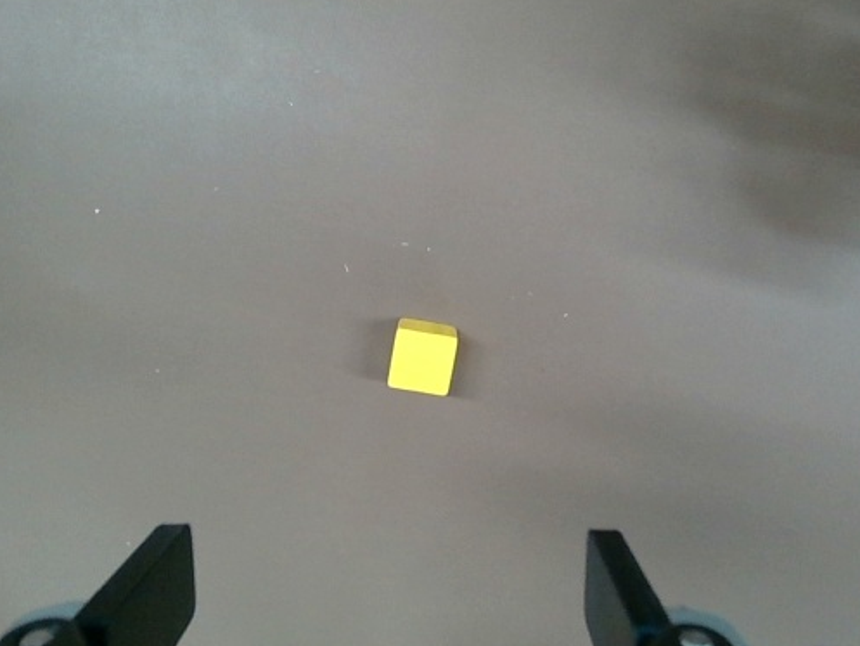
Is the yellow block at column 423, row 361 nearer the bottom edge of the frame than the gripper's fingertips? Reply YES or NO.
NO.

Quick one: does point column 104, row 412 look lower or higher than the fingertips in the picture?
Higher.

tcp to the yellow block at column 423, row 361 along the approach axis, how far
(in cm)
37.2 cm.

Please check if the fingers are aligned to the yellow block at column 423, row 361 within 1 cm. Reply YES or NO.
NO.

